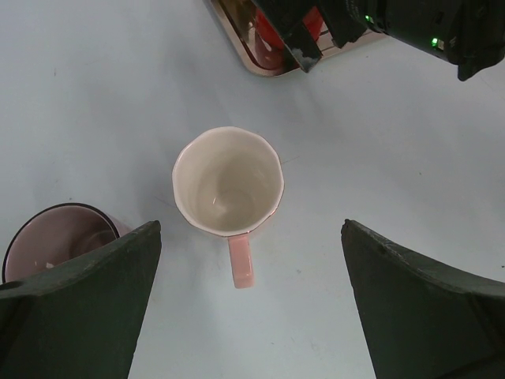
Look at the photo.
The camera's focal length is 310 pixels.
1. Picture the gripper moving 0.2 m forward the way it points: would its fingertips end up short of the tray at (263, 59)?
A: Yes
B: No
A
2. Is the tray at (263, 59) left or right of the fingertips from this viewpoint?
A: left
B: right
B
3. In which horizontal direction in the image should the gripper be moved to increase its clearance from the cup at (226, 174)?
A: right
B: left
A
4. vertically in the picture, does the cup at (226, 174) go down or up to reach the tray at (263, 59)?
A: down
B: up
B
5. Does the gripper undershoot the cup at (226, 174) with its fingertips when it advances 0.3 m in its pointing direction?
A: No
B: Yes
A
